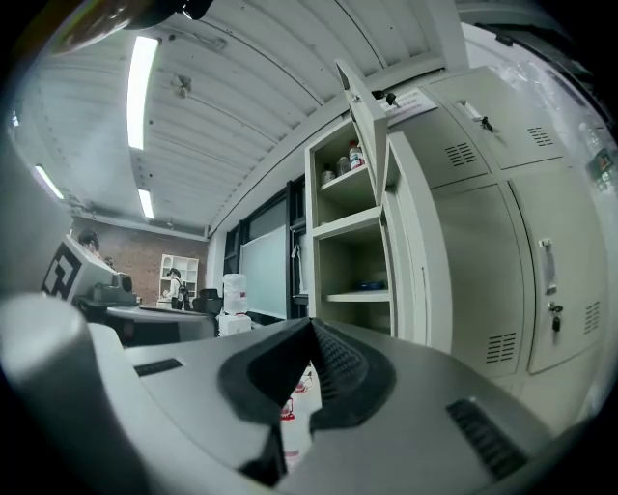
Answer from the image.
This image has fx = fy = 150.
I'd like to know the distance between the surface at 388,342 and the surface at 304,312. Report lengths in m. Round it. 1.7 meters.
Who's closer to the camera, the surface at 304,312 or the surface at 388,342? The surface at 388,342.
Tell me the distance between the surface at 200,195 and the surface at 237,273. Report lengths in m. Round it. 1.8 meters.
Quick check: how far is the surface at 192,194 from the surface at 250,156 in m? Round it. 1.6 meters.
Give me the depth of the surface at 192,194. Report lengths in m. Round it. 2.3 meters.
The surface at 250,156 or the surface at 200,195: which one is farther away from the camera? The surface at 200,195.
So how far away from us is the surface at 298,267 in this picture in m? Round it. 1.6 meters.
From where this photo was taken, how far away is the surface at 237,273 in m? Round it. 2.8 meters.
